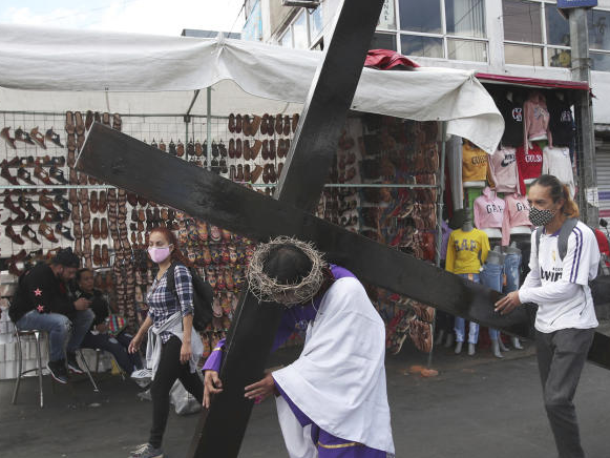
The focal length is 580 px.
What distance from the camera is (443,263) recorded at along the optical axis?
22.8 feet

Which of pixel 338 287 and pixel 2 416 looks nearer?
pixel 338 287

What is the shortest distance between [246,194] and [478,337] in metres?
5.88

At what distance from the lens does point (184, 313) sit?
14.5 ft

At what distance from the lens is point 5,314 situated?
6398 mm

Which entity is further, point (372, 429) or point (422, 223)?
point (422, 223)

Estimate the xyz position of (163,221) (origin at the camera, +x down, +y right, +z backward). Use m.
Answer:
(-0.07, -1.45, -6.15)

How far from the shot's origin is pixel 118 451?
4504 millimetres

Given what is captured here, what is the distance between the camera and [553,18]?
1389 cm

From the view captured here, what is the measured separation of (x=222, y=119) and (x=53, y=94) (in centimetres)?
178

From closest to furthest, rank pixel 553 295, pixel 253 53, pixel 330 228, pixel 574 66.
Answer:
pixel 330 228
pixel 553 295
pixel 253 53
pixel 574 66

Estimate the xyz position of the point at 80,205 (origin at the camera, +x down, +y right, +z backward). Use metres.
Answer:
(-0.22, -2.22, -5.98)

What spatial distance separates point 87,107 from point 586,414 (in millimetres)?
6011

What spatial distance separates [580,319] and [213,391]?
6.67 feet

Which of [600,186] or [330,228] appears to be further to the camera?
[600,186]

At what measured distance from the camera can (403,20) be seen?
1258 cm

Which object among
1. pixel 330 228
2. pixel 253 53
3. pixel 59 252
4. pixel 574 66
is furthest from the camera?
pixel 574 66

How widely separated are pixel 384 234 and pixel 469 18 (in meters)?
8.51

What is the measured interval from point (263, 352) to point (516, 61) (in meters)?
12.9

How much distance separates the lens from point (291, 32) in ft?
49.4

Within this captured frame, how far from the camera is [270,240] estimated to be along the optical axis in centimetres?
232

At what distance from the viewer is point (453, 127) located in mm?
5720

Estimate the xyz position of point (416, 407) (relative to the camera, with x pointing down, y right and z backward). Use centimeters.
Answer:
(162, 102, -517)
